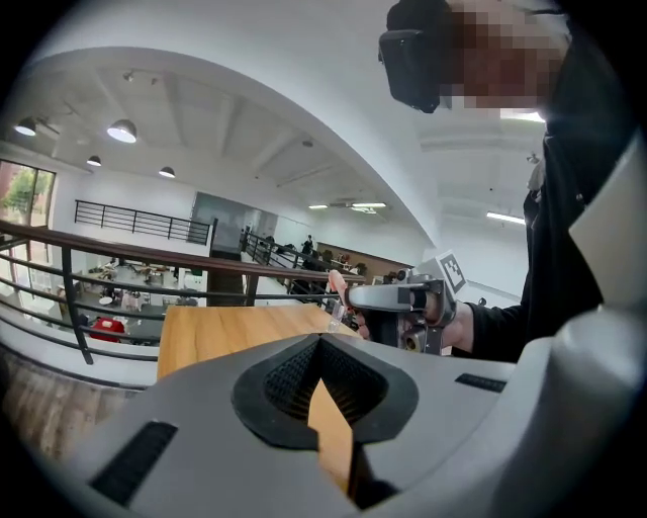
Report the depth value at the spot at [351, 276]. No need to be exact. Reply in plain English. -> The spot at [351, 276] appears at a camera distance of 1.5 metres.
How much distance separates the camera from the spot at [202, 328]? No need to be exact. Reply in plain English. -> The spot at [202, 328] is at a depth of 0.5 metres.
What is the Euclidean distance between the spot at [202, 328] and the spot at [190, 186]? No need to be exact. Reply in plain English. -> distance from the spot at [202, 328] to the spot at [190, 186] is roughly 5.4 metres
Could you check which is nearer to the camera, the spot at [190, 186] or the spot at [277, 191]? Reply in plain English. -> Of the two, the spot at [190, 186] and the spot at [277, 191], the one nearest the camera is the spot at [190, 186].
Say which is nearer to the lens: the spot at [380, 230] or the spot at [233, 329]. Reply in plain English. -> Of the spot at [380, 230] and the spot at [233, 329], the one in front from the camera's view is the spot at [233, 329].
Give me the depth of the spot at [268, 160]. No need to be exact. Reply in plain English. -> As far as I can tell, the spot at [268, 160] is 3.7 metres from the camera.
